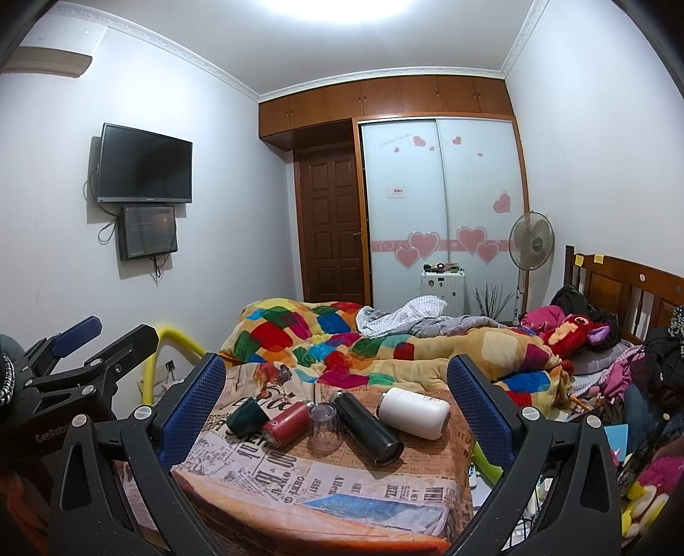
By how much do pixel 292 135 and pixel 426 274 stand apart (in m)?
1.951

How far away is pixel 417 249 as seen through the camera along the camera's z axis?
224.3cm

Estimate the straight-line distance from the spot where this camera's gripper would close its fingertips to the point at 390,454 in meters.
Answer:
0.384

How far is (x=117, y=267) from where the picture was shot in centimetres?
106.0

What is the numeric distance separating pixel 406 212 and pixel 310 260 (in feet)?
4.636

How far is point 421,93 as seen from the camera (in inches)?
73.80

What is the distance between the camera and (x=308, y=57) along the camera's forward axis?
1637mm

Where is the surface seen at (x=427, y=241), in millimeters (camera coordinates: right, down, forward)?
(822, -365, 2203)

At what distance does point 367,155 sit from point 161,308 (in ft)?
6.787

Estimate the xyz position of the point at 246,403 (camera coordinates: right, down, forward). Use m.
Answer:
(-0.190, 0.261, 0.511)

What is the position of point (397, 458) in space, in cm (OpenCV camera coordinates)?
(11.7, 32.2, 39.9)

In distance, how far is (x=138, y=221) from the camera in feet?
3.689

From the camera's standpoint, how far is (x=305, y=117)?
2.240 m

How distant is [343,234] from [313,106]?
1481mm

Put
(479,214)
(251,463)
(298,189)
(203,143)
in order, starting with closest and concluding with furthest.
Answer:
(251,463), (203,143), (479,214), (298,189)

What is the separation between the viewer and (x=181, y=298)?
1.542 meters

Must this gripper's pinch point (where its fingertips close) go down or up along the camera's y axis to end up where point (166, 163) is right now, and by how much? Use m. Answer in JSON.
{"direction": "up", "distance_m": 0.772}

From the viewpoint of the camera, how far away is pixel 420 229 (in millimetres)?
2202

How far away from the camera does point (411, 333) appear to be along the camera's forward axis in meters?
1.012

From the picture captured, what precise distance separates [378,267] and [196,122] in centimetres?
198.9

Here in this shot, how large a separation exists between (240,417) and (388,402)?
31.1 cm

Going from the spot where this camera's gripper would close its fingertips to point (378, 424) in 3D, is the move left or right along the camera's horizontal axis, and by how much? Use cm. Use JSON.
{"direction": "right", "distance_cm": 8.2}

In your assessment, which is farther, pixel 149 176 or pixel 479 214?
pixel 479 214

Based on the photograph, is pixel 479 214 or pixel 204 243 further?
pixel 479 214

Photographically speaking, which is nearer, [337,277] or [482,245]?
[482,245]

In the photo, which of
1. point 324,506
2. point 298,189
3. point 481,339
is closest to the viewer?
point 324,506

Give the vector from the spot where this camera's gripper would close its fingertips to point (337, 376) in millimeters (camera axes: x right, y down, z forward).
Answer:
(12, 278, 723)
